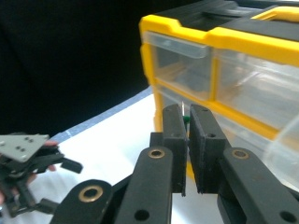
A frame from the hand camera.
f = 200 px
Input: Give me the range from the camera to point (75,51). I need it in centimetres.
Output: 122.5cm
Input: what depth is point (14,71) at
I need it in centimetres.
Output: 110.6cm
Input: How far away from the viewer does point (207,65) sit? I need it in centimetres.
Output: 25.6cm
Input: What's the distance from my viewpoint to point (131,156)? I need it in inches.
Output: 19.9in
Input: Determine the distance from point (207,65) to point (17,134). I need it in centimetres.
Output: 31.8cm
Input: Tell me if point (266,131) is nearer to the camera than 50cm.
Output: yes
